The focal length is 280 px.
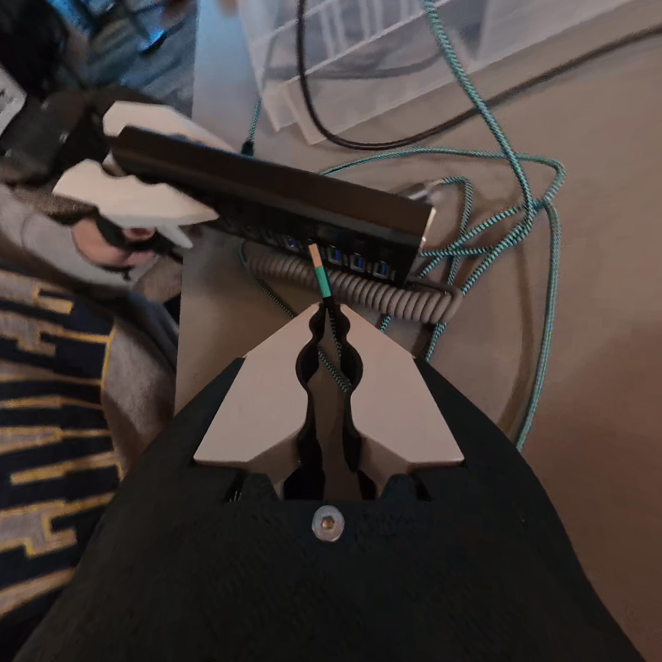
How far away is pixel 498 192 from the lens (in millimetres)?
171

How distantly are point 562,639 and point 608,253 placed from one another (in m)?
0.173

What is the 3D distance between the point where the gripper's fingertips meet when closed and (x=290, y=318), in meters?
0.047

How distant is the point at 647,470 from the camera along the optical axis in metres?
0.114

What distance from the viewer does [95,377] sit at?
0.237 meters

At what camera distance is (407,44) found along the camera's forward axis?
0.591ft

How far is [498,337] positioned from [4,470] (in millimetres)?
297

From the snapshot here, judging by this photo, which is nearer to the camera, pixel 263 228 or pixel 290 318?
pixel 263 228

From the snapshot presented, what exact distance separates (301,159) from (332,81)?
0.057 meters

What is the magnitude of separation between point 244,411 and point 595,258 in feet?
0.605

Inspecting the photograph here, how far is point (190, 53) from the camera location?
1977 mm

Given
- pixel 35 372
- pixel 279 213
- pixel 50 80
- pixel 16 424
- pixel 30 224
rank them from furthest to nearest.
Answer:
pixel 50 80, pixel 30 224, pixel 35 372, pixel 16 424, pixel 279 213

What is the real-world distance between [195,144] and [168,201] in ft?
0.103

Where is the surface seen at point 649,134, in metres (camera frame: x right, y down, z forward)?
(0.177, -0.109, 0.154)

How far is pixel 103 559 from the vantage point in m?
0.049

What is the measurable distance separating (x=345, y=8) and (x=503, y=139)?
0.116 meters

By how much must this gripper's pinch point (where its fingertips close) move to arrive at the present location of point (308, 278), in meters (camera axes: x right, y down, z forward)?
(-0.014, -0.019, 0.021)

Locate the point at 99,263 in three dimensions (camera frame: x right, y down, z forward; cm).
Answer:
(-19.9, -5.8, 24.0)

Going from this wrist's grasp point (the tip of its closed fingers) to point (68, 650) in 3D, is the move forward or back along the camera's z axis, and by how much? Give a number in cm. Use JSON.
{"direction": "back", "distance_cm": 11.5}

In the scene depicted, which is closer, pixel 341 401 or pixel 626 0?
pixel 341 401

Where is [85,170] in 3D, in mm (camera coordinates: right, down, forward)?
(-141, -92, 159)

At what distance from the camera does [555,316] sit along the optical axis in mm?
141

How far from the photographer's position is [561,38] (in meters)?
0.191

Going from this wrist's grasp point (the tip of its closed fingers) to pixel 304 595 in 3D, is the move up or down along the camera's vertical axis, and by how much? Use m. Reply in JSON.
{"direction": "down", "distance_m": 0.054}

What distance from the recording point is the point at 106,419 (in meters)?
0.224

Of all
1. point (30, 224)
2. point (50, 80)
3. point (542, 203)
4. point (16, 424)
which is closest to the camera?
point (542, 203)
